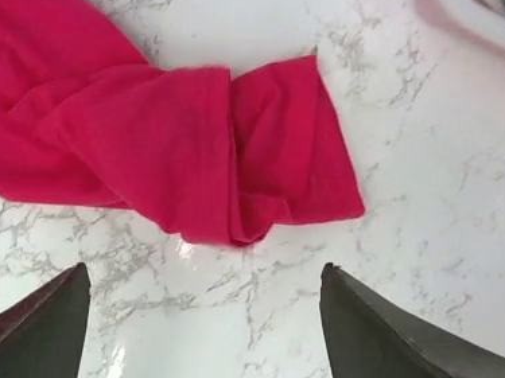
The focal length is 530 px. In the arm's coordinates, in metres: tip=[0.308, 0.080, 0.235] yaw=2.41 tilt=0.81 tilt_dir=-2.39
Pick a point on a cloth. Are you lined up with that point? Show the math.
Cloth: pixel (2, 71)
Spot straight below the gripper: (178, 221)
Gap right in the picture ≈ -0.112 m
Gap up in the picture ≈ 0.097 m
Picture right, in the arm's axes = (cos(yaw), sin(yaw)) = (cos(2.41), sin(2.41)) = (-0.744, 0.668)
Picture up, in the arm's axes = (-sin(yaw), cos(yaw)) = (-0.668, -0.744)
Move = gap right · picture right + gap up · picture up = -0.112 · (-0.744, 0.668) + 0.097 · (-0.668, -0.744) = (0.019, -0.147) m
New position = tip + move = (0.308, 0.080) + (0.019, -0.147) = (0.327, -0.067) m
Distance to move = √(0.019² + (-0.147)²) = 0.148 m
Lined up (within 0.02 m)? 0.148 ≥ 0.02, so no
